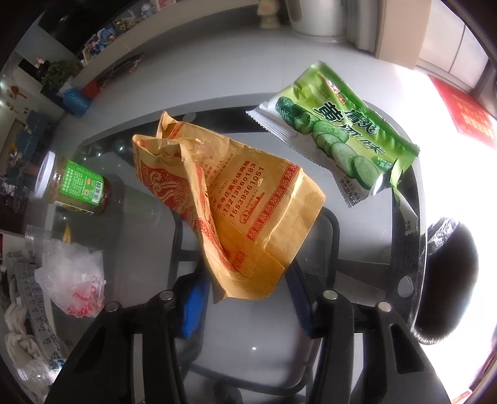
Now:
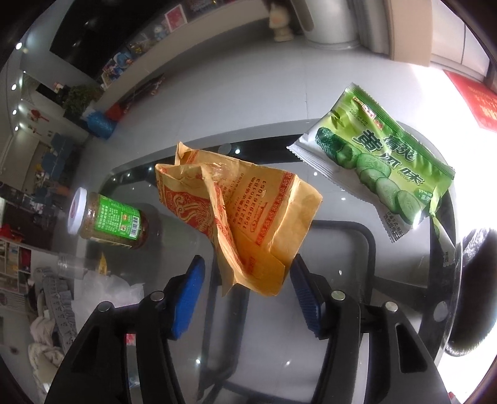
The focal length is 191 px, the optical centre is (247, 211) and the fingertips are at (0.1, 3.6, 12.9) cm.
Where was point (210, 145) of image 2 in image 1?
[176, 114]
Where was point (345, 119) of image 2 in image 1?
[307, 91]
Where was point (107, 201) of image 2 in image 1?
[73, 165]
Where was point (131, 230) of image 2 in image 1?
[93, 195]
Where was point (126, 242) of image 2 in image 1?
[88, 208]
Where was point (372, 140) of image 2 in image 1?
[333, 111]
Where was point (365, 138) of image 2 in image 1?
[326, 109]
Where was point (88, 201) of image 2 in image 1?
[55, 164]
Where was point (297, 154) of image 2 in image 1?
[255, 118]
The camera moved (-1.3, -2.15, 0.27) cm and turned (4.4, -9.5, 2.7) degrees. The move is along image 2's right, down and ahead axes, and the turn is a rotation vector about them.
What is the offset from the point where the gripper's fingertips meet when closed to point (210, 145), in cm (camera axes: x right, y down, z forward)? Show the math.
In image 1: (176, 114)
Lens distortion: too large to triangulate
Depth ≈ 24.3 cm
Right of the camera ≈ -5.0 cm
Down from the camera ≈ -8.8 cm
Offset = (right, down, depth) − fingertips = (-5.0, -8.8, 24.3) − (0.1, 3.6, 12.9) = (-5.1, -12.4, 11.4) cm
Between the fingers? no
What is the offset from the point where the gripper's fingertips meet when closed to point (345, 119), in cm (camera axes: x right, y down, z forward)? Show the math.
In image 1: (307, 91)
Lens distortion: too large to triangulate
Depth ≈ 14.3 cm
Right of the camera ≈ 8.9 cm
Down from the camera ≈ -8.3 cm
Offset = (right, down, depth) − fingertips = (8.9, -8.3, 14.3) − (0.1, 3.6, 12.9) = (8.8, -11.9, 1.4) cm
Between the fingers? no
